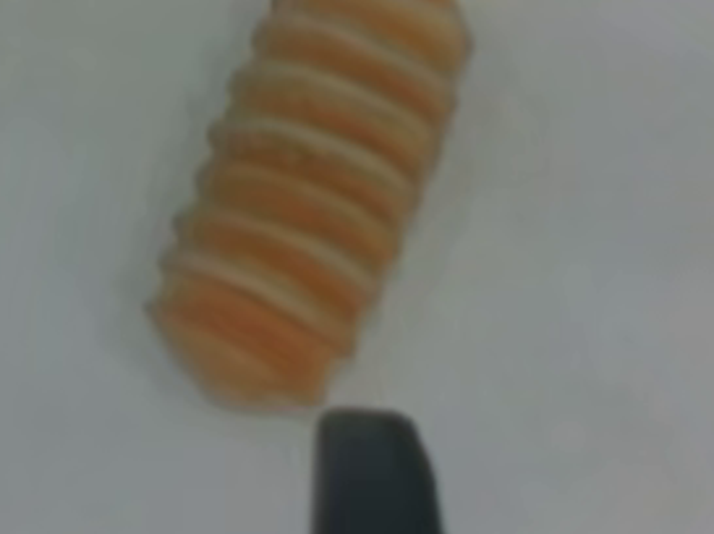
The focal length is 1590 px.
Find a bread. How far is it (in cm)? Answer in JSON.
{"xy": [341, 100], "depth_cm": 45.0}
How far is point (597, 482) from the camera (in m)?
0.44
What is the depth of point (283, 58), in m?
0.46
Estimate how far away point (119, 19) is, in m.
0.51
